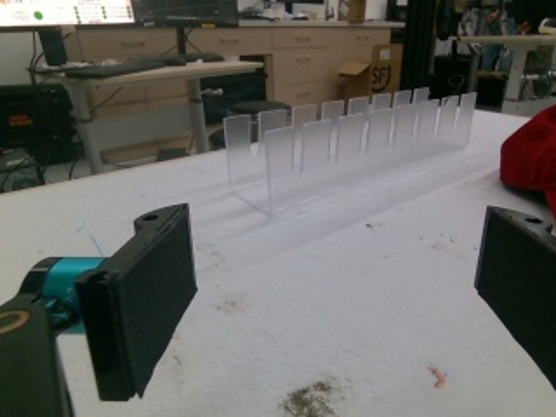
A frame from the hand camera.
Operator: How far into the scene is the spot at column 348, row 92, counting from the camera?
A. 2790 mm
B. 4231 mm
Robot: A.
Operator: Give me the range from the camera to the spot at column 134, row 200.
A. 344 mm
B. 194 mm
C. 109 mm
Robot: A.
Operator: Estimate the camera's range to the spot at column 489, row 320.
A. 320 mm
B. 106 mm
C. 61 mm
D. 184 mm
Robot: D.
Operator: how far is it the spot at column 348, row 92 to the spot at column 456, row 332
A. 1403 mm
B. 2807 mm
C. 702 mm
Robot: B.
